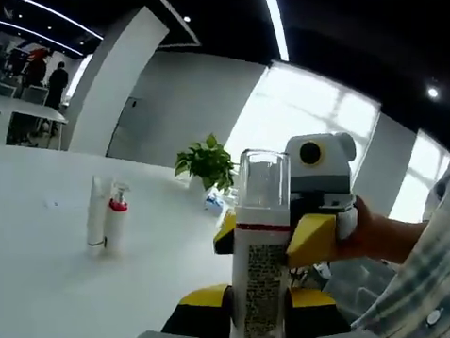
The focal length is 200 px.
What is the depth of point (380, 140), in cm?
225.9
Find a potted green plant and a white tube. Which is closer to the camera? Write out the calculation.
Potted green plant: pixel (206, 160), depth: about 111.1 cm
White tube: pixel (260, 276), depth: about 9.0 cm
Compare the depths: 9.0 < 111.1
Closer: white tube
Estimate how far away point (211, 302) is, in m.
0.08
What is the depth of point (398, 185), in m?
2.21
